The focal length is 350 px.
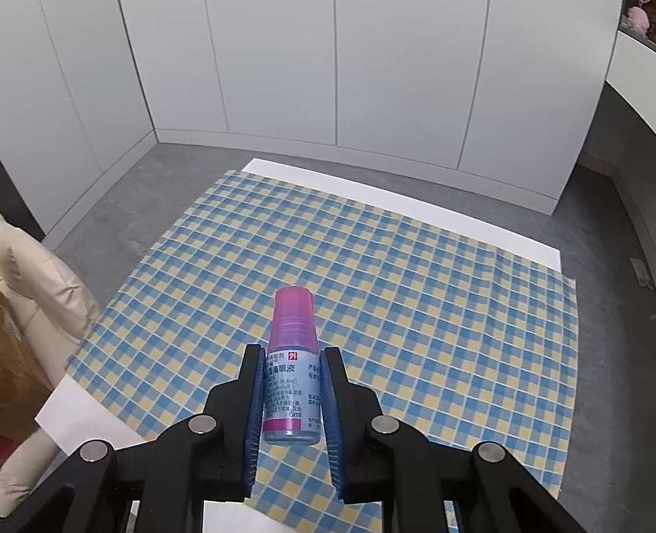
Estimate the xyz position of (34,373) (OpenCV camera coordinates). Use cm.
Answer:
(-36.7, 13.9, 31.3)

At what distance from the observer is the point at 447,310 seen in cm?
40.0

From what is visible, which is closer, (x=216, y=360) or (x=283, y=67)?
(x=216, y=360)

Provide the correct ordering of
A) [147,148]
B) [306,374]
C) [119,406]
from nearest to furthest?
[306,374]
[119,406]
[147,148]

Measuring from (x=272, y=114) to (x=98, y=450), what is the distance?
1334 mm

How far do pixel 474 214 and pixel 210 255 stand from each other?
40.60 inches

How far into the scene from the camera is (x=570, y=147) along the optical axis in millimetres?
950

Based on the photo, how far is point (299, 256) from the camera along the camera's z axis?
0.447 m

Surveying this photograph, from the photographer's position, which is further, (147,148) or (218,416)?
(147,148)

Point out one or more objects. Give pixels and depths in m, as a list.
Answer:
- magenta cap (294, 318): 0.124 m
- blue-and-yellow checked cloth (430, 306): 0.403 m

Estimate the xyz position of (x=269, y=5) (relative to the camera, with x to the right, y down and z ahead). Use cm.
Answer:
(-15.5, -83.7, 88.4)

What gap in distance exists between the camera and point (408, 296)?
1.352ft

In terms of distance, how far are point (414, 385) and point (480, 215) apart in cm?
101.8

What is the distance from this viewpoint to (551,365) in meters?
0.349

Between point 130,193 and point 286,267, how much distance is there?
1177 millimetres

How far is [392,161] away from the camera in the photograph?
125.6cm

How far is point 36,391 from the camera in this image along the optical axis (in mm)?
305

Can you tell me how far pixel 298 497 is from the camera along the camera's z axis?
26.8 cm
